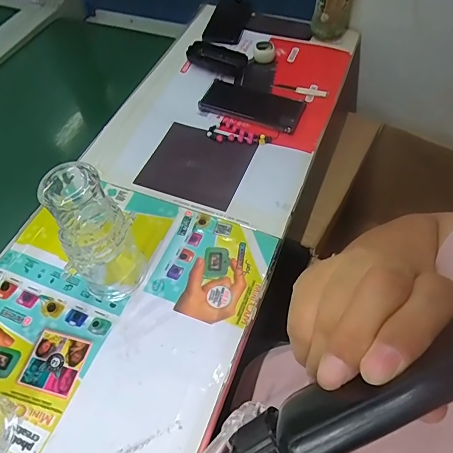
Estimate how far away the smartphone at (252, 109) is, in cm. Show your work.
Edges: (205, 93), (299, 119)
Actual span parallel to the image plane ≈ 16.2 cm
Apparent span = √((299 - 205)² + (119 - 93)²) = 98 px
Focal length ≈ 390 px
Depth = focal length × actual span / apparent span = 390 × 16.2 / 98 = 64.5 cm
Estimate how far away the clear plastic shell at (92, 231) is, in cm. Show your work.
Edges: (59, 164), (126, 297)
Actual span parallel to the image plane ≈ 15.7 cm
Apparent span = √((126 - 59)² + (297 - 164)²) = 149 px
Depth = focal length × actual span / apparent span = 390 × 15.7 / 149 = 41.1 cm
